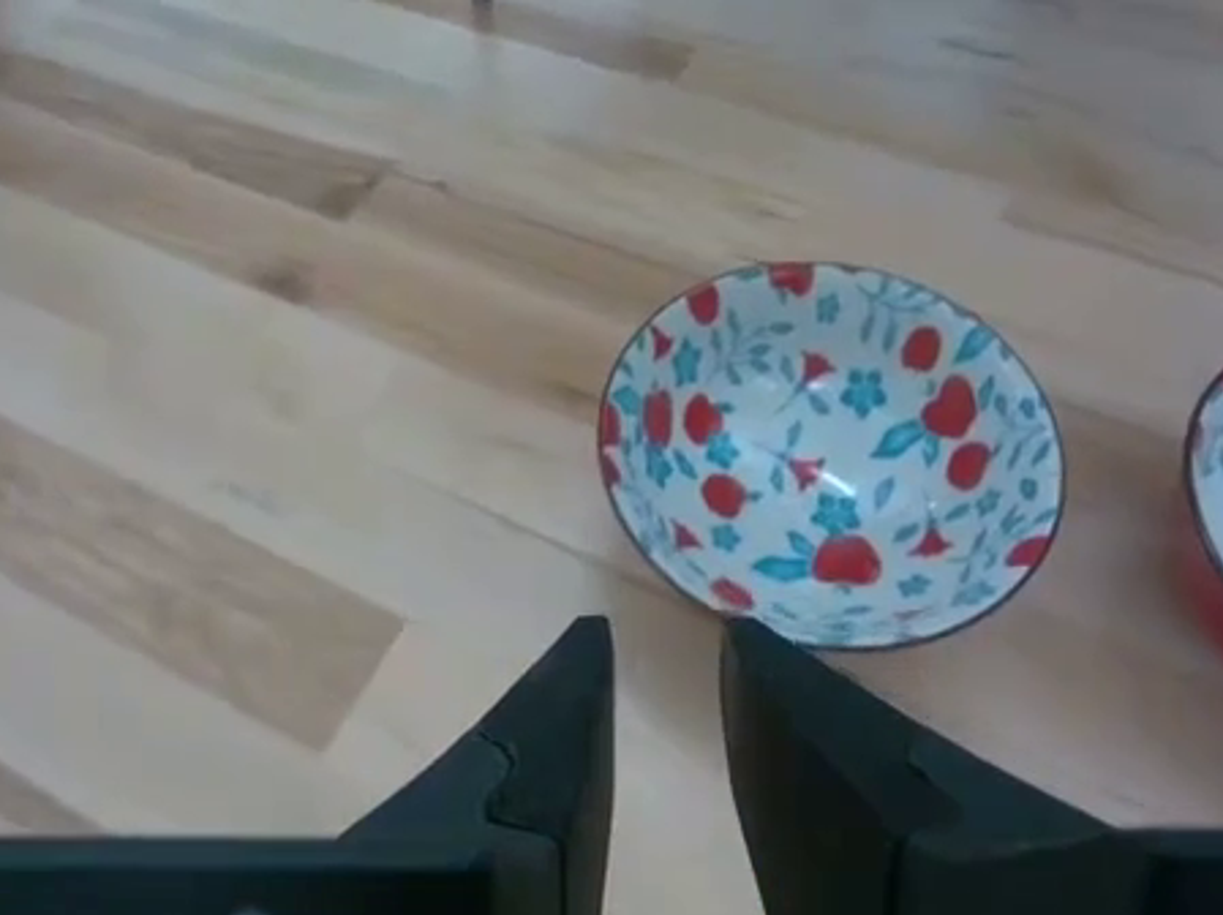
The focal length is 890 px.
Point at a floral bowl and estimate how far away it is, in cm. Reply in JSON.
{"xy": [829, 445], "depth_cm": 27.9}
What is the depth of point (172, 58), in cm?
41.0
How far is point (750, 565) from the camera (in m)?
0.261
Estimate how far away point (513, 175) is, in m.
0.362
